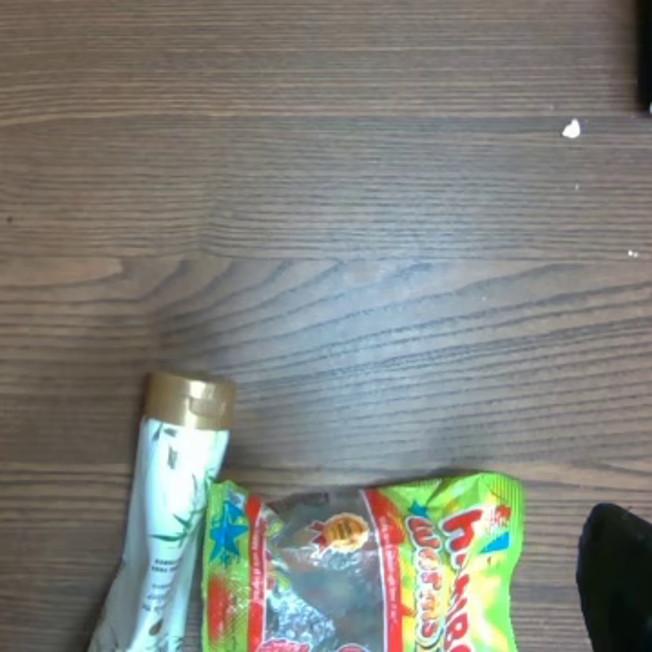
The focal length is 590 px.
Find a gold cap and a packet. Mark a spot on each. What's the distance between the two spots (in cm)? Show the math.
Gold cap: pixel (191, 399), depth ≈ 30.3 cm
Packet: pixel (352, 569), depth ≈ 30.6 cm
Gap across the image ≈ 12.2 cm
Depth gap = 30.6 − 30.3 = 0.3 cm
Total distance = √(gap across the image² + depth gap²) = √(12.2² + 0.3²) = 12.2 cm
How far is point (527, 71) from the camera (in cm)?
36.5
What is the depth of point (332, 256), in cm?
35.7
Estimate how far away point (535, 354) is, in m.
0.355
